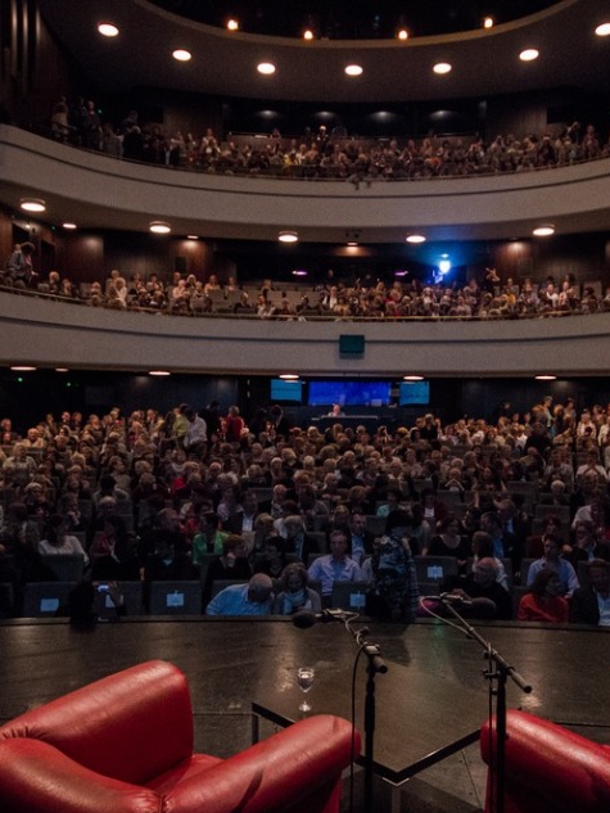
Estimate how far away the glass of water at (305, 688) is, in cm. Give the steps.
Edges: (304, 666), (304, 714)
Physical span ≈ 18.8 cm
Apparent span = 714 - 666 = 48 px
Focal length ≈ 770 px
Depth = focal length · physical span / apparent span = 770 · 18.8 / 48 = 301.6 cm
